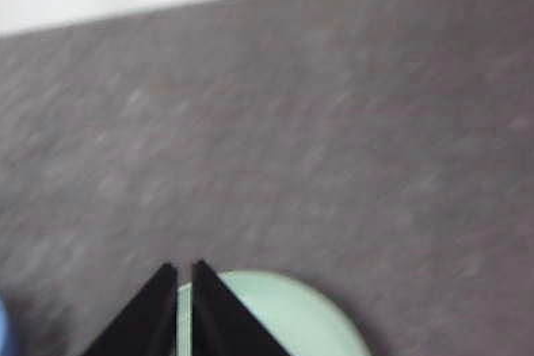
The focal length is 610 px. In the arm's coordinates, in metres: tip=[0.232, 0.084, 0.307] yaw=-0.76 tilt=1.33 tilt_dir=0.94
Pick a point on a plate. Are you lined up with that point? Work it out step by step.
Plate: at (306, 348)
Spot straight below the gripper: below the image
Offset right in the image ≈ -0.040 m
Offset up in the image ≈ 0.163 m
Image right, in the arm's axes = (cos(yaw), sin(yaw)) = (cos(-0.76), sin(-0.76)) = (0.725, -0.689)
Image up, in the arm's axes = (-sin(yaw), cos(yaw)) = (0.689, 0.725)
Move = offset right × image right + offset up × image up = -0.040 × (0.725, -0.689) + 0.163 × (0.689, 0.725) = (0.083, 0.146) m
Target = tip + move = (0.232, 0.084) + (0.083, 0.146) = (0.315, 0.230) m
Length of the move = √(0.083² + 0.146²) = 0.168 m
Lined up (within 0.02 m)? 0.168 ≥ 0.02, so no
